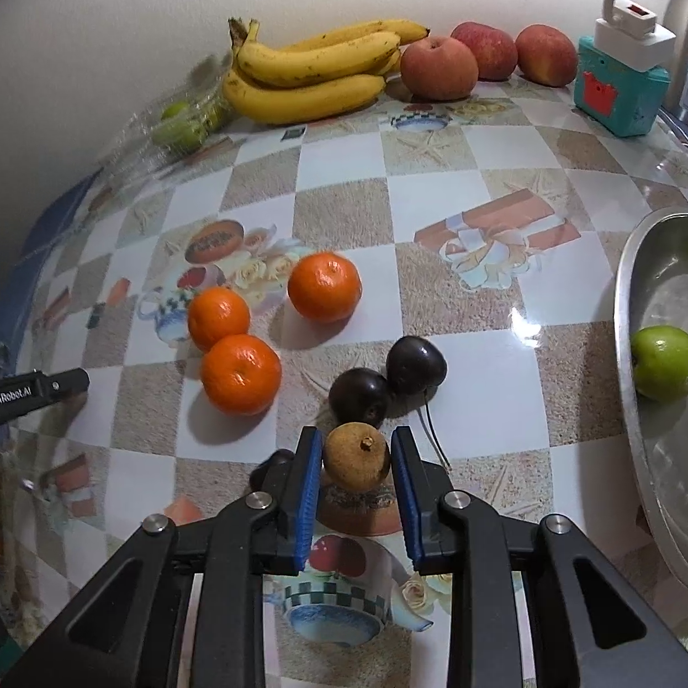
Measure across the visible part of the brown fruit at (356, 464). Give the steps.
True size ≈ 2.5 cm
Opposite edges: (356, 422), (356, 492)
Size in pixels = 492 - 422 = 70 px
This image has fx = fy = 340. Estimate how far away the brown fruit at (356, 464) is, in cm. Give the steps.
Distance = focal length × true size / size in pixels = 340 × 2.5 / 70 = 12.1 cm
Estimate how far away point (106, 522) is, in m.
0.164
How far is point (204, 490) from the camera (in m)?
0.161
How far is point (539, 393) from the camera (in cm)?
14.3
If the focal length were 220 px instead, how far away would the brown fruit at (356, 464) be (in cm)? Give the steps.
Distance = focal length × true size / size in pixels = 220 × 2.5 / 70 = 7.9 cm
